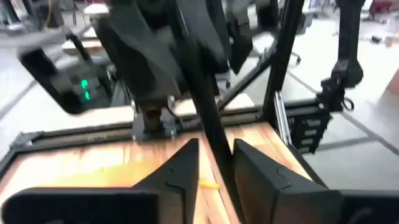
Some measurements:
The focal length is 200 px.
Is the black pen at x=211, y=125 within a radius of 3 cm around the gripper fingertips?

yes

